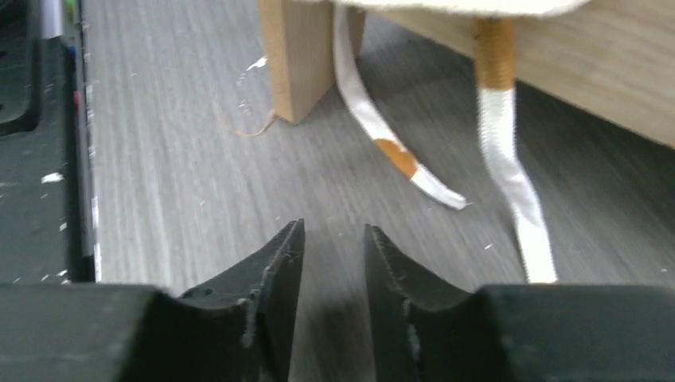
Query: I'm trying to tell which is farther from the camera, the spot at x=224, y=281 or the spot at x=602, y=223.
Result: Probably the spot at x=602, y=223.
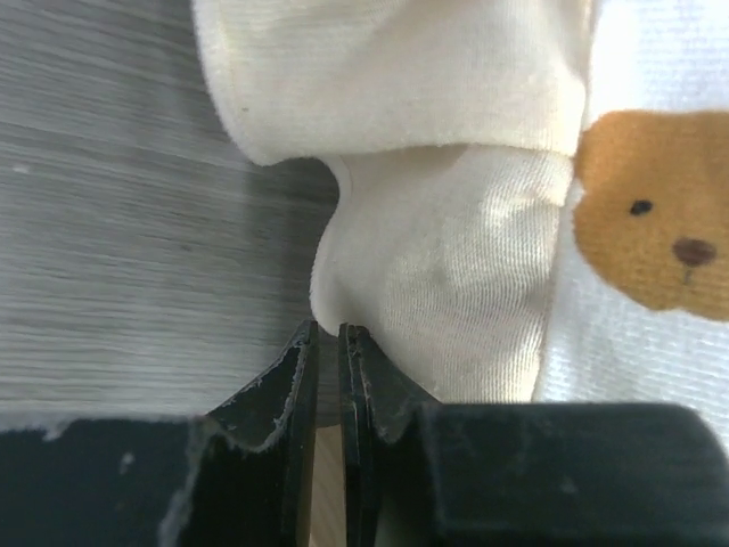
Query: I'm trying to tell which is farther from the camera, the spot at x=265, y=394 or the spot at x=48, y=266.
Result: Probably the spot at x=48, y=266.
